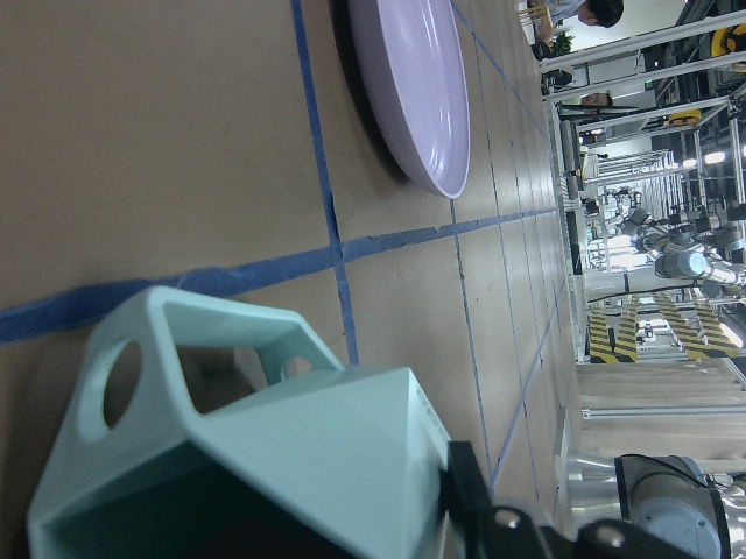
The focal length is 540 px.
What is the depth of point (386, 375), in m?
0.163
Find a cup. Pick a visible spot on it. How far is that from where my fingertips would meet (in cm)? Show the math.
Where the fingertips would meet: at (418, 475), depth: about 16.0 cm
Cup: at (290, 455), depth: about 10.7 cm
Ahead = object depth - fingertip depth = 10.7 - 16.0 = -5.3 cm
Right of the fingertips: about -2.9 cm
Down from the fingertips: about -2.3 cm
Straight-line distance = sqrt(ahead^2 + right^2 + down^2) = sqrt((-5.3)^2 + (-2.9)^2 + (-2.3)^2) = 6.5 cm
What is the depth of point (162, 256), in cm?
15.7
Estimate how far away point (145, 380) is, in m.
0.110
